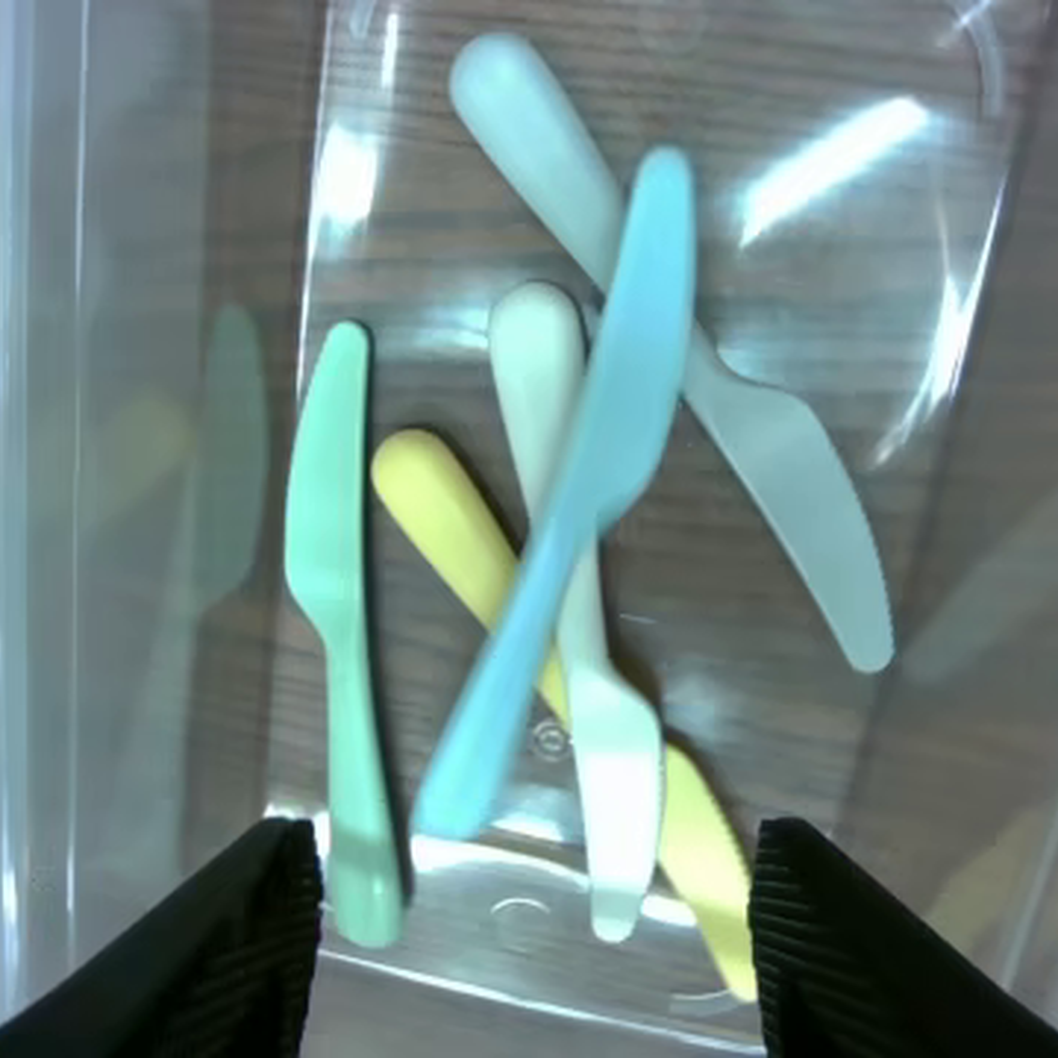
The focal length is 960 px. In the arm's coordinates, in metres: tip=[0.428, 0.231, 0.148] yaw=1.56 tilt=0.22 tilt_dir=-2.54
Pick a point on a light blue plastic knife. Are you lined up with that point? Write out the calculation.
Light blue plastic knife: pixel (633, 380)
Spot straight below the gripper: (595, 524)
Offset right in the image ≈ 0.009 m
Offset up in the image ≈ 0.035 m
Image right, in the arm's axes = (cos(yaw), sin(yaw)) = (cos(1.56), sin(1.56)) = (0.011, 1.000)
Image up, in the arm's axes = (-sin(yaw), cos(yaw)) = (-1.000, 0.011)
Move = offset right * image right + offset up * image up = 0.009 * (0.011, 1.000) + 0.035 * (-1.000, 0.011) = (-0.035, 0.009) m
Target = tip + move = (0.428, 0.231) + (-0.035, 0.009) = (0.393, 0.240) m
Distance to move = sqrt((-0.035)^2 + 0.009^2) = 0.036 m
Lined up (within 0.02 m)? 0.036 >= 0.02, so no
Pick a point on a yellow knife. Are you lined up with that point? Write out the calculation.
Yellow knife: pixel (430, 498)
Spot straight below the gripper: (595, 524)
Offset right in the image ≈ -0.040 m
Offset up in the image ≈ 0.005 m
Image right, in the arm's axes = (cos(yaw), sin(yaw)) = (cos(1.56), sin(1.56)) = (0.011, 1.000)
Image up, in the arm's axes = (-sin(yaw), cos(yaw)) = (-1.000, 0.011)
Move = offset right * image right + offset up * image up = -0.040 * (0.011, 1.000) + 0.005 * (-1.000, 0.011) = (-0.005, -0.040) m
Target = tip + move = (0.428, 0.231) + (-0.005, -0.040) = (0.423, 0.191) m
Distance to move = sqrt((-0.005)^2 + (-0.040)^2) = 0.040 m
Lined up (within 0.02 m)? 0.040 >= 0.02, so no
